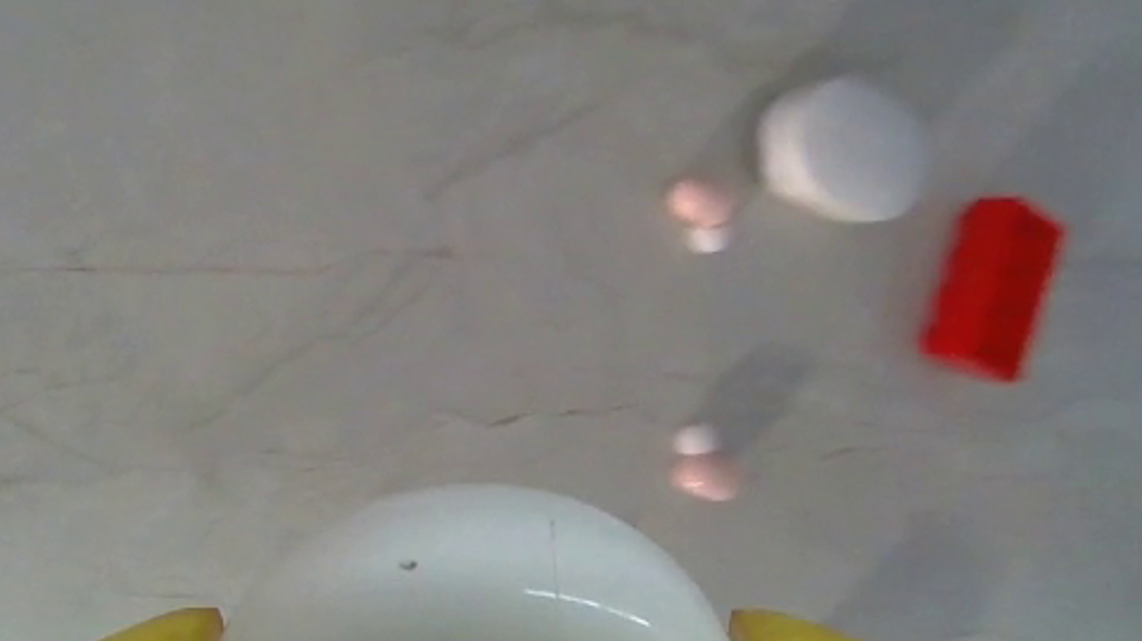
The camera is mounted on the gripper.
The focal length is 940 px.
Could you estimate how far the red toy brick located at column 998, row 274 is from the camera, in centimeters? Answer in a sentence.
The camera is separated from the red toy brick located at column 998, row 274 by 33.9cm.
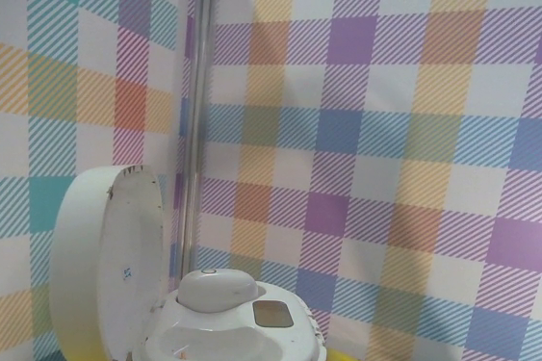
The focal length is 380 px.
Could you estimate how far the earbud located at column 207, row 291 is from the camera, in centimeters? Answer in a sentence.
The camera is separated from the earbud located at column 207, row 291 by 8.9cm.
